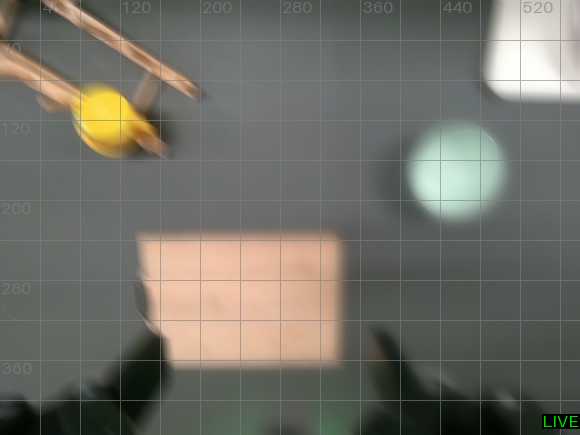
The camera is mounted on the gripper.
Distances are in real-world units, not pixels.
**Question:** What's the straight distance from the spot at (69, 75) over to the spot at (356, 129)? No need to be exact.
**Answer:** 450 millimetres

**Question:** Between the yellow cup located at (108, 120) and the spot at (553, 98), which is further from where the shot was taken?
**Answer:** The spot at (553, 98)

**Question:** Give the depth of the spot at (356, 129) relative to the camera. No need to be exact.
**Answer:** 550 millimetres

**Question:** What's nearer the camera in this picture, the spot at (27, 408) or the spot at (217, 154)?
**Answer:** The spot at (27, 408)

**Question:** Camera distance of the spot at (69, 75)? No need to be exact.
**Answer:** 533 millimetres

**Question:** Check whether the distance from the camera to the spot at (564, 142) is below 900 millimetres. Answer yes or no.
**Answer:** Yes

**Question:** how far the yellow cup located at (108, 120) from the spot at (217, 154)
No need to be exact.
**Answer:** 165 millimetres

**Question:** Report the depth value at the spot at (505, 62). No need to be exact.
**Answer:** 525 millimetres

